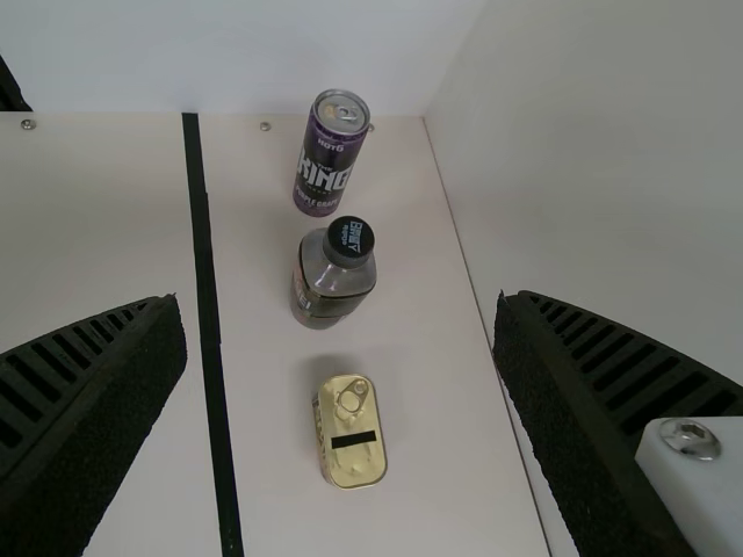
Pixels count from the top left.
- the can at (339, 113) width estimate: 5.4 cm.
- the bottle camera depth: 38.0 cm.
